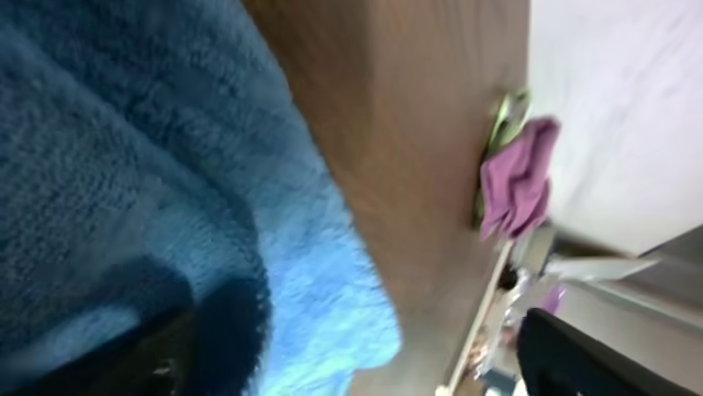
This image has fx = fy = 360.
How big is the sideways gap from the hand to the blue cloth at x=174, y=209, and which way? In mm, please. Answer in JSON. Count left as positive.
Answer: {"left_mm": 42}
